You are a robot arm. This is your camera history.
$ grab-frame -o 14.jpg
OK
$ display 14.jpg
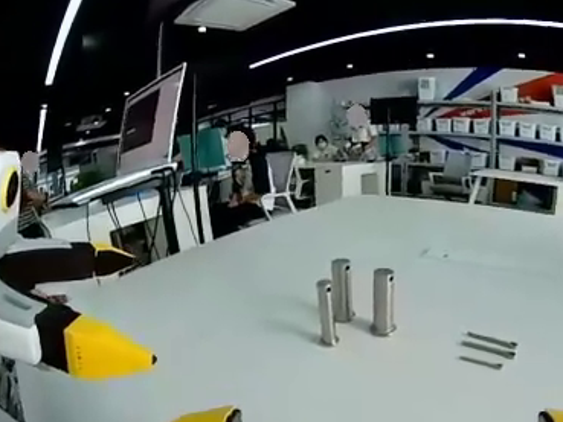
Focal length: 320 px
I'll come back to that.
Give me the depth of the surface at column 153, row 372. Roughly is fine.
0.26 metres
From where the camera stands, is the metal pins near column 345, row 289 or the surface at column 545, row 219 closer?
The metal pins near column 345, row 289
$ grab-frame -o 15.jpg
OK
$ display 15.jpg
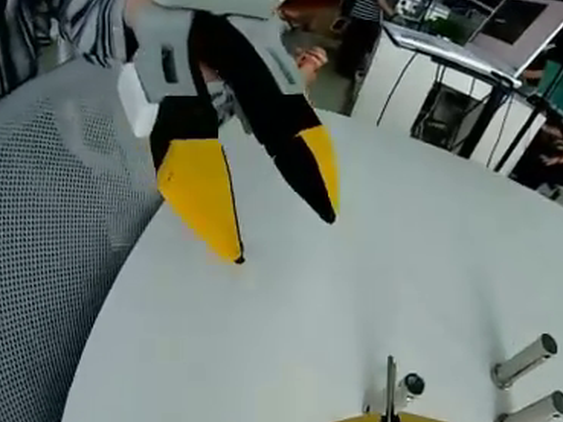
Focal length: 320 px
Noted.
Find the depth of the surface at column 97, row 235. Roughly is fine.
0.26 metres
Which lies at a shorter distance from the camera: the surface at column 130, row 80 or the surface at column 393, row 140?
The surface at column 130, row 80
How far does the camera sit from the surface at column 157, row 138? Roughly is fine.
0.11 metres
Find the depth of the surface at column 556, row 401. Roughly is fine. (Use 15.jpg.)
0.12 metres
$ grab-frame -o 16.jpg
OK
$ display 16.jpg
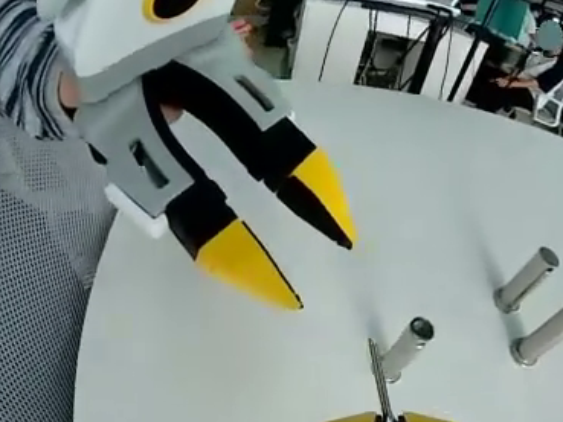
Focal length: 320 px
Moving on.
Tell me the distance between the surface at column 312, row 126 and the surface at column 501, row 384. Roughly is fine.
0.34 metres
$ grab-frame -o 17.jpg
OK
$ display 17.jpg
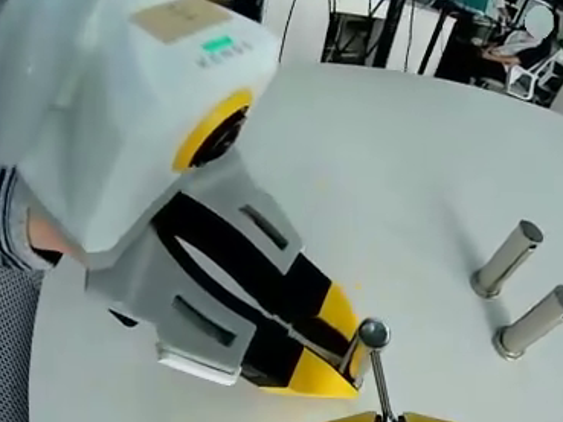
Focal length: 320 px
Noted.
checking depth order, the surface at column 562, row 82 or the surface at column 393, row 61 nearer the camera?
The surface at column 393, row 61
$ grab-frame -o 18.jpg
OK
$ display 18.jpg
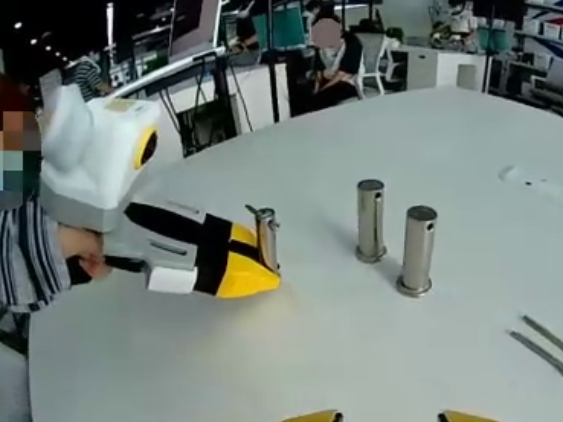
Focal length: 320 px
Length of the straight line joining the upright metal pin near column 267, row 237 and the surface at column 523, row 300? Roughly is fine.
0.19 metres
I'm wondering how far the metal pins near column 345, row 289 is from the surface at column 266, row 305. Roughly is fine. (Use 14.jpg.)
0.11 metres
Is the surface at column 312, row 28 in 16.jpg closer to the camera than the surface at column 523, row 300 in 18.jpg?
Nope
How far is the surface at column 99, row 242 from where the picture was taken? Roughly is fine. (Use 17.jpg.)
0.07 metres
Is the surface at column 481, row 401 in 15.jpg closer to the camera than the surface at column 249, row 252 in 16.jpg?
Nope
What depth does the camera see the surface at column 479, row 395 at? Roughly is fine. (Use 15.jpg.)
0.19 metres
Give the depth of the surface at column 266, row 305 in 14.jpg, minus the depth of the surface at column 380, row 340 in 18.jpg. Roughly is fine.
0.20 metres
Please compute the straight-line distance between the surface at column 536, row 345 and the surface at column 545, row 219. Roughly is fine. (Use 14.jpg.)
0.70 metres
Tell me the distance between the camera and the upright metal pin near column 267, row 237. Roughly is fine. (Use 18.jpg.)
0.22 metres
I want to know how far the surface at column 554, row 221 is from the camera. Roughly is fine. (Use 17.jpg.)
0.26 metres
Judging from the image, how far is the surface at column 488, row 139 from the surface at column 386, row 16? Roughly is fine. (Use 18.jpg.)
5.35 metres
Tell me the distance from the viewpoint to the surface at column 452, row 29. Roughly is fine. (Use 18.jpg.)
3.47 metres
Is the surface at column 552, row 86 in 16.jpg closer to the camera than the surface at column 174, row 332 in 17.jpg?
Nope
